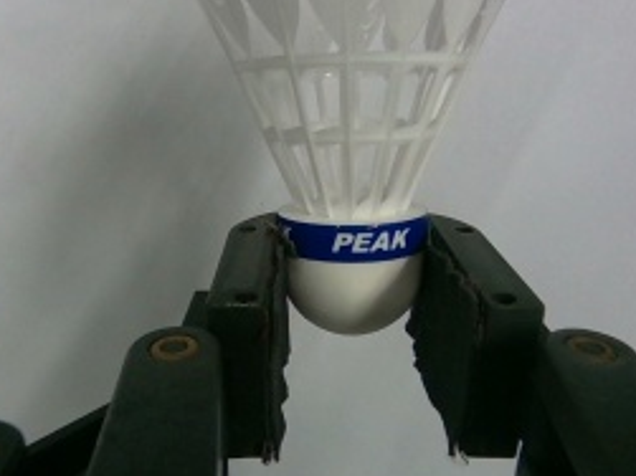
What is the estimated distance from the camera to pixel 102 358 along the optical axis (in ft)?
0.541

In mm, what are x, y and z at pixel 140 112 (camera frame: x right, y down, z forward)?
(-56, -39, 170)

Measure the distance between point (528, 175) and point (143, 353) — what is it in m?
0.153

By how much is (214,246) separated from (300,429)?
0.209 feet

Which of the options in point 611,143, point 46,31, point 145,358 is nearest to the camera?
point 145,358

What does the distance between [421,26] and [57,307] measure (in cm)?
13.8

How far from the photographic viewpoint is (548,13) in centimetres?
18.9

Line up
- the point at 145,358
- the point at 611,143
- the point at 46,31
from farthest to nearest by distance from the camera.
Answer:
the point at 611,143, the point at 46,31, the point at 145,358

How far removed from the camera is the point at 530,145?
186 mm

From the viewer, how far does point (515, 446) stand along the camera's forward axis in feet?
0.268

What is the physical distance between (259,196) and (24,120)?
7.6 cm

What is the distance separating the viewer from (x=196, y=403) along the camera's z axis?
0.199ft

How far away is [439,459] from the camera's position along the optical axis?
0.586ft

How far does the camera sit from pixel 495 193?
184 mm

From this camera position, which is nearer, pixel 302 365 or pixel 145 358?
pixel 145 358

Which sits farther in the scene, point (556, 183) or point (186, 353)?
point (556, 183)

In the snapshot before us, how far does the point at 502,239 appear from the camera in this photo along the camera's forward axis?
0.602 ft

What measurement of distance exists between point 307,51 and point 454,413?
0.057 metres

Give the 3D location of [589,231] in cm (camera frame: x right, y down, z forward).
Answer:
(9.1, -0.2, 18.8)

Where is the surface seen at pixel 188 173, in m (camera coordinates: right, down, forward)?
(-0.041, -0.020, 0.171)

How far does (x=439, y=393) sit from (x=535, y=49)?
0.143m

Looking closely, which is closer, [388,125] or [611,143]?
[388,125]

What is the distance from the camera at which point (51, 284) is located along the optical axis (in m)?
0.164
